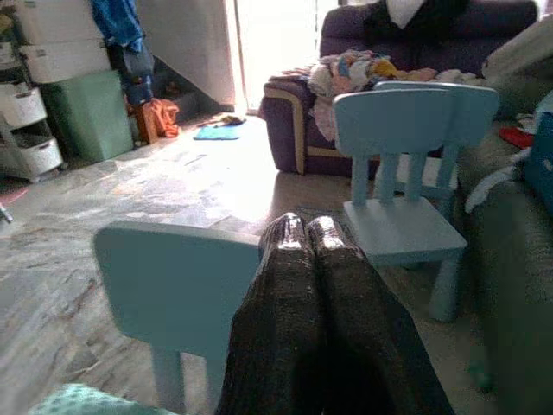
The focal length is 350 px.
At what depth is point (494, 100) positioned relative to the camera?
3.337ft

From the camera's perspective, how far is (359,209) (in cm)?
114.5

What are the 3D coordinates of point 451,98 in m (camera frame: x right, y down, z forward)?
(0.519, -0.314, 1.032)

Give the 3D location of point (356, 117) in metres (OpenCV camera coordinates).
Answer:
(0.239, -0.261, 1.037)

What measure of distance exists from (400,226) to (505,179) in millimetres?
310

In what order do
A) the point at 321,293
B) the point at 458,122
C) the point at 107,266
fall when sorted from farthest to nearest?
the point at 458,122 > the point at 107,266 > the point at 321,293

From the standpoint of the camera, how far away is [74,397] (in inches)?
19.86

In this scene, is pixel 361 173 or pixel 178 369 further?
pixel 361 173

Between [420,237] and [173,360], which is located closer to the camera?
[173,360]

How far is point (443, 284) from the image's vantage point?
103.5cm

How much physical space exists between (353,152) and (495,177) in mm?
407

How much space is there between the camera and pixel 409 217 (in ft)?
3.596

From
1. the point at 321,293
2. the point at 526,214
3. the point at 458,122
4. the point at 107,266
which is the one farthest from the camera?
the point at 458,122

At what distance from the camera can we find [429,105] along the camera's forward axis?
1.037 meters

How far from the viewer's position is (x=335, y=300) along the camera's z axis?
6.5 centimetres

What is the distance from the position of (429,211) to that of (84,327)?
1184mm

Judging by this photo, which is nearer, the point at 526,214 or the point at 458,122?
the point at 526,214

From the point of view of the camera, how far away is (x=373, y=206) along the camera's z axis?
116.2 cm

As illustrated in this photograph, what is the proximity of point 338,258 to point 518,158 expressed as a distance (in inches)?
44.01

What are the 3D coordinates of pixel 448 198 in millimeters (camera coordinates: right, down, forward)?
(603, -25, 1226)

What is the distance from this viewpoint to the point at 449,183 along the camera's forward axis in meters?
1.216

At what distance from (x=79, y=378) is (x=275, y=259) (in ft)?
3.890

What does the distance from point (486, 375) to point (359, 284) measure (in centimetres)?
110.7
